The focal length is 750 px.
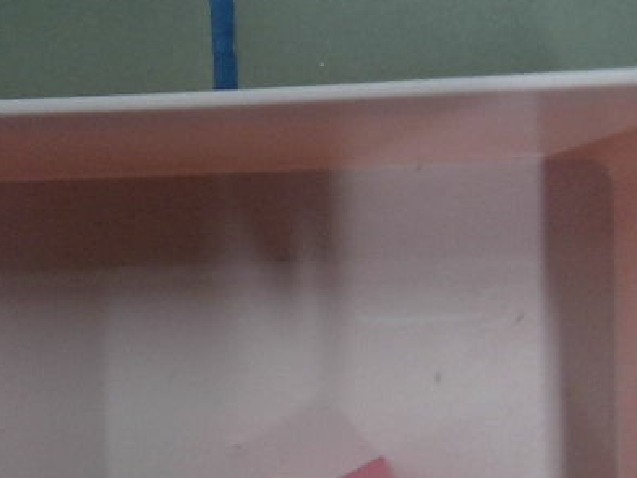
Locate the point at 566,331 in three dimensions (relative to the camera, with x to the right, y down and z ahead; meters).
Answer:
(0.099, 0.037, 0.303)

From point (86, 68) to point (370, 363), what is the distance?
170mm

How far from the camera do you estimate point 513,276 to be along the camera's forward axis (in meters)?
0.30

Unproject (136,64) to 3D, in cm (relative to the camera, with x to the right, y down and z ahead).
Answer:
(-7.6, -7.3, 31.2)

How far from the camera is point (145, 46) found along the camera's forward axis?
0.31 meters

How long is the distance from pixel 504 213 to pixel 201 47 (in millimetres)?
141

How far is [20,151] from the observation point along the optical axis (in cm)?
25.7

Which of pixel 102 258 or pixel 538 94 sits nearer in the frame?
pixel 538 94

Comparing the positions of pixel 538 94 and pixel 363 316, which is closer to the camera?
pixel 538 94

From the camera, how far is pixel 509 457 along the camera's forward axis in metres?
0.30

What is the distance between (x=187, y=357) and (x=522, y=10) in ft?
0.64

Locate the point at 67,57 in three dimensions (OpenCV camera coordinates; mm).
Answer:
(-106, -76, 312)

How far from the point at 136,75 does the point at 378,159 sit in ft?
0.35

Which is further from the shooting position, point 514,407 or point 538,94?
point 514,407

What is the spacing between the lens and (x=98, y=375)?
1.006ft

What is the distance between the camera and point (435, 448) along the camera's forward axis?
0.30m

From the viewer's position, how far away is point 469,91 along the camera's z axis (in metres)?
0.20

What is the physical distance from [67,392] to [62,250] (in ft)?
0.20

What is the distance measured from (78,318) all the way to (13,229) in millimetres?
47

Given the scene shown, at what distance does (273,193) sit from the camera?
307 mm

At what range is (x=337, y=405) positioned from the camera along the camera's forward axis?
0.30 m
